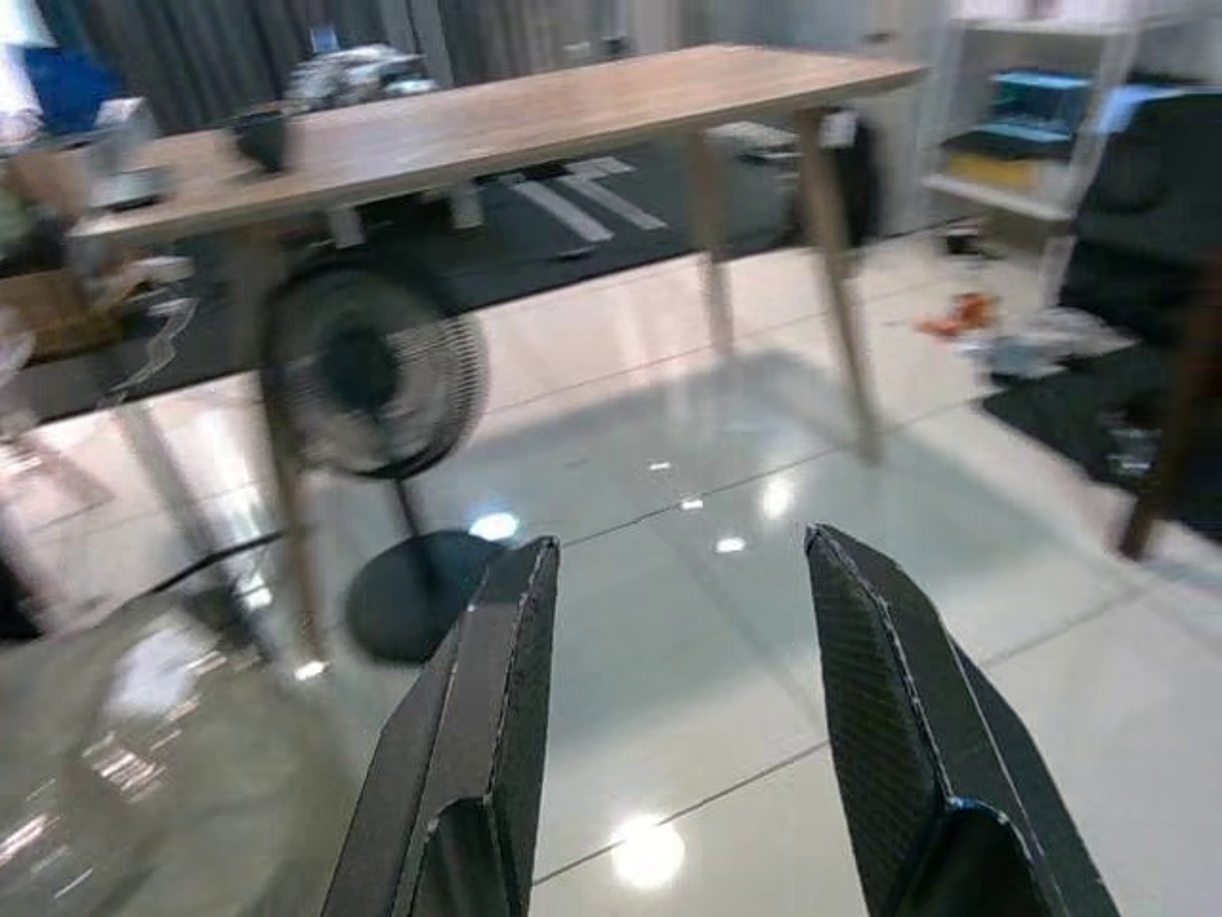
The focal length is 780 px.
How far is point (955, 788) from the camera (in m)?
0.067
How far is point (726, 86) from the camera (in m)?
1.139
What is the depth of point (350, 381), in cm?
100.4
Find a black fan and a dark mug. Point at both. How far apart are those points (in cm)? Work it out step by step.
Black fan: pixel (375, 371), depth ≈ 101.2 cm
Dark mug: pixel (260, 128), depth ≈ 91.4 cm
Offset in the image plane ≈ 29.5 cm
Depth offset = 101.2 - 91.4 = 9.8 cm
Distance = √(offset in the image plane² + depth offset²) = √(29.5² + 9.8²) = 31.1 cm
